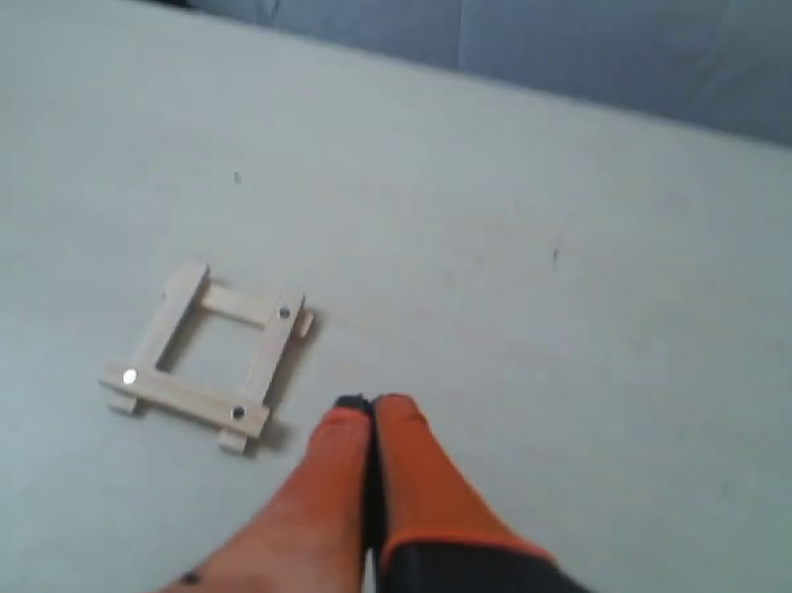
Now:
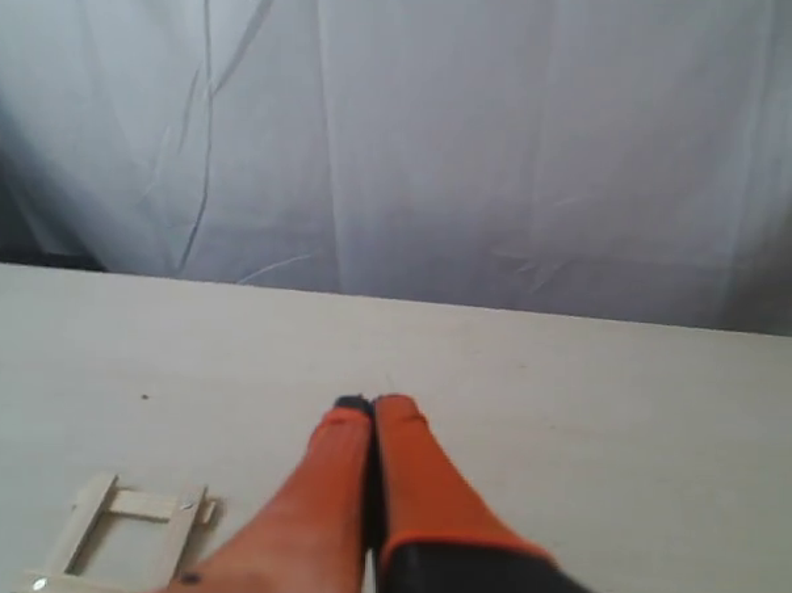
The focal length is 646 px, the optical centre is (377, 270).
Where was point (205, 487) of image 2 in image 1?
[303, 296]
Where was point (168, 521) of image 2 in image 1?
[264, 328]
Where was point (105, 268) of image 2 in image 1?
[187, 2]
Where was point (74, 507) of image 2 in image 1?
[163, 294]
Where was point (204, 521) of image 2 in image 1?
[301, 334]
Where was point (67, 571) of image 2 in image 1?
[158, 365]
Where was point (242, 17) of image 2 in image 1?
out of view
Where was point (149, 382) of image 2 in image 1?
[241, 159]
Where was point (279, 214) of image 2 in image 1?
out of view
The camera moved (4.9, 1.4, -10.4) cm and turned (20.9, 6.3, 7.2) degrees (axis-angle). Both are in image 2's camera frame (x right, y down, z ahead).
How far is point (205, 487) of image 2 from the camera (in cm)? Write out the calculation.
Match in image 1: (303, 296)
Lens distortion: small
Without the rotation = (303, 296) rotated by (-20.9, -6.3, -7.2) degrees = (239, 565)
Disparity in y = 565 − 487 = 78 px
Pixels from centre = 565 − 270 = 295 px
Depth = (focal length × move down − pixels from centre × move ahead) / disparity = (646 × 1.4 − 295 × (-10.4)) / 78 = (904.4 − (-3068)) / 78 = 3972.4 / 78 = 50.9 cm
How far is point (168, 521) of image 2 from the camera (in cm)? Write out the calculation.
Match in image 1: (264, 328)
Lens distortion: small
Without the rotation = (264, 328) rotated by (-20.9, -6.3, -7.2) degrees = (197, 612)
Disparity in y = 612 − 521 = 91 px
Pixels from centre = 612 − 270 = 342 px
Depth = (focal length × move down − pixels from centre × move ahead) / disparity = (646 × 1.4 − 342 × (-10.4)) / 91 = (904.4 − (-3556.8)) / 91 = 4461.2 / 91 = 49.0 cm
